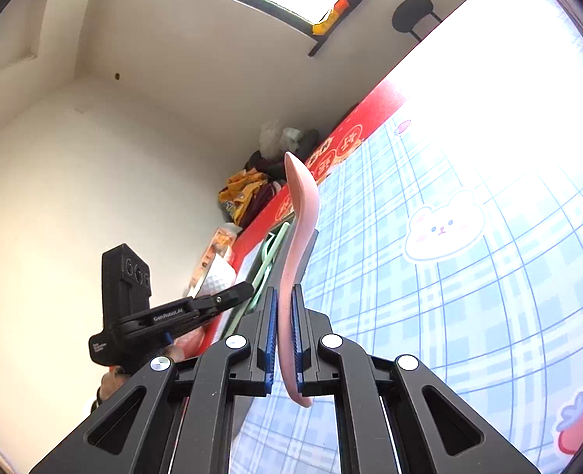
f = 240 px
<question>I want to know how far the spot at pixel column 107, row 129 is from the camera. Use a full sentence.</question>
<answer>Looking through the camera, the spot at pixel column 107, row 129 is about 38.3 inches away.</answer>
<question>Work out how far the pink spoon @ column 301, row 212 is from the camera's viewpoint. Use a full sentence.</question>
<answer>Along the camera's viewing axis, the pink spoon @ column 301, row 212 is 4.9 inches out.</answer>
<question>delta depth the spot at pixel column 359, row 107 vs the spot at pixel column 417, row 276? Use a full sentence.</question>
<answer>The spot at pixel column 359, row 107 is farther from the camera than the spot at pixel column 417, row 276 by 12.2 inches.</answer>
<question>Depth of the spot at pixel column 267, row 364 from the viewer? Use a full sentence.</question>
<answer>The z-distance from the camera to the spot at pixel column 267, row 364 is 2.9 inches.</answer>
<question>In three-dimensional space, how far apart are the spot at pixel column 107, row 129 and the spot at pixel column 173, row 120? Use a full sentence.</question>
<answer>distance from the spot at pixel column 107, row 129 to the spot at pixel column 173, row 120 is roughly 17.4 inches</answer>
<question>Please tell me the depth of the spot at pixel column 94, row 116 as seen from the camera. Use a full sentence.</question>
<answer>From the viewpoint of this photo, the spot at pixel column 94, row 116 is 37.1 inches away.</answer>
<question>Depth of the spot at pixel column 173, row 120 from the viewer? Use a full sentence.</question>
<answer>Looking through the camera, the spot at pixel column 173, row 120 is about 50.3 inches away.</answer>
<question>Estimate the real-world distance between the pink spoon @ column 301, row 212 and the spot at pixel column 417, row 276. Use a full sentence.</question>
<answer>The estimated distance from the spot at pixel column 417, row 276 to the pink spoon @ column 301, row 212 is 3.3 inches.</answer>
